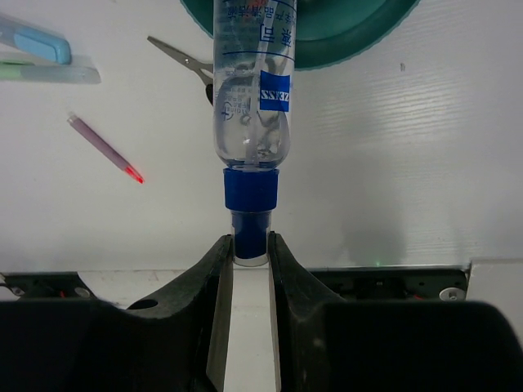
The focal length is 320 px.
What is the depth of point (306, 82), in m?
0.289
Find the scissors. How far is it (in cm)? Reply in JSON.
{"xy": [184, 59], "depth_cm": 29.6}
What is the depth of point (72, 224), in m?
0.490
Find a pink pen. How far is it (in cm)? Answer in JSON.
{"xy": [75, 122], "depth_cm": 36.0}
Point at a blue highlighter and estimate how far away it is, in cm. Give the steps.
Position in the image: (19, 36)
Opposite edges: (29, 53), (38, 30)
Size in the image = √((38 − 29)² + (53 − 30)²) = 25 px
Actual size ≈ 2.3 cm
Distance = focal length × actual size / size in the image = 320 × 2.3 / 25 = 29.4 cm
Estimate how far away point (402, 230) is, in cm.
37.1
